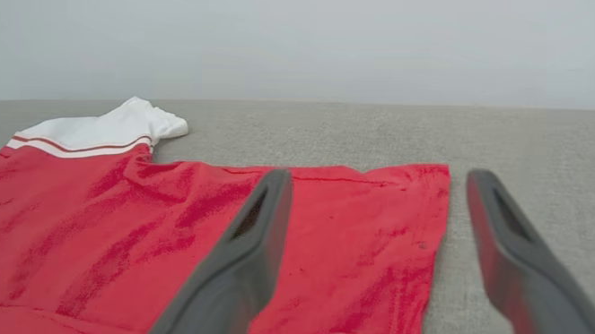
Pick the nearer of the spot at pixel x=495, y=94 and the spot at pixel x=39, y=37. Tell me briefly. The spot at pixel x=495, y=94 is nearer.
How far does the spot at pixel x=146, y=221 sit from the spot at pixel x=495, y=94? (in centimetres) Tell me briefly. Around 46 centimetres, point to point.
Can you tell how far the spot at pixel x=235, y=73 is from the camera? (in centimetres) Tell me briefly. It's about 69 centimetres away.
depth check: the spot at pixel x=146, y=221 beyond the spot at pixel x=354, y=312? Yes.
